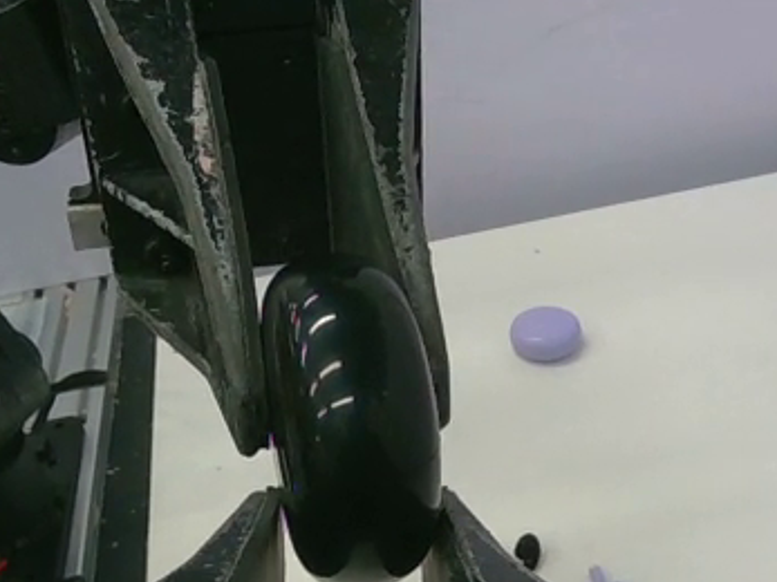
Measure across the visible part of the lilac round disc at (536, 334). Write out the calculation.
Actual span ≈ 4.7 cm
Opposite edges: (511, 334), (581, 334)
Span in the image = 581 - 511 = 70 px
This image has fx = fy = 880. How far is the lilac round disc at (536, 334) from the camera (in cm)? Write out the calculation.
Depth = focal length * actual span / span in the image = 880 * 4.7 / 70 = 59.1 cm
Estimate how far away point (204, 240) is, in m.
0.13
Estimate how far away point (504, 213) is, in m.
0.81
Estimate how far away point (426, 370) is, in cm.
11.7
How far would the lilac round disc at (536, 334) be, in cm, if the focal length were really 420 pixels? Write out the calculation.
Depth = focal length * actual span / span in the image = 420 * 4.7 / 70 = 28.2 cm
